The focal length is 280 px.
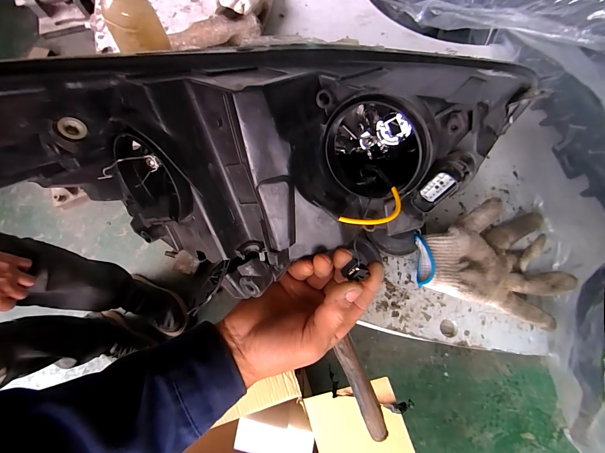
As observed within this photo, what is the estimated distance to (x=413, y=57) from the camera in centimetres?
28.1

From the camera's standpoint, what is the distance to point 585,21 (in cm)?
41.5

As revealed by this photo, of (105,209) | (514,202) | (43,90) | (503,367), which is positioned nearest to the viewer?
(43,90)

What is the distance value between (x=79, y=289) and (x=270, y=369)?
0.60m

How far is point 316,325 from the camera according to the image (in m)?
0.23

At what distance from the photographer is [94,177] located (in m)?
0.24

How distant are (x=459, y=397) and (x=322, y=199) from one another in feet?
2.83

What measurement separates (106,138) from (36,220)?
105.9 cm

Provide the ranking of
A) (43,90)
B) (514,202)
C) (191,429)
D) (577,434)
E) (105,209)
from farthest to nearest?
(105,209) > (514,202) > (577,434) > (191,429) > (43,90)

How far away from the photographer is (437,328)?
0.36 metres

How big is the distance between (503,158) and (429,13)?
36.0cm

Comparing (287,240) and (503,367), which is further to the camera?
(503,367)

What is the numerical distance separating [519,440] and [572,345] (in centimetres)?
66.6

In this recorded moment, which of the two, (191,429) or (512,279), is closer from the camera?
(191,429)

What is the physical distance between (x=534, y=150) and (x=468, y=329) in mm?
271

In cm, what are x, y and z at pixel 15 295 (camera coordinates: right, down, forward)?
(-47.4, 11.3, 45.9)

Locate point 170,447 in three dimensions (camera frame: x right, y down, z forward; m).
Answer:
(-0.096, 0.161, 0.205)

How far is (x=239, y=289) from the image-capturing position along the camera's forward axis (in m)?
0.25

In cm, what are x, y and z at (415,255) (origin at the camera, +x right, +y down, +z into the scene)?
(15.3, 4.0, 38.7)

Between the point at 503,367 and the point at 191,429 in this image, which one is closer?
the point at 191,429

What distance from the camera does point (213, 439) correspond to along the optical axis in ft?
2.53

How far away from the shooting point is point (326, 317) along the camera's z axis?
0.23m

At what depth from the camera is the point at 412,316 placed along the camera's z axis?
0.36m
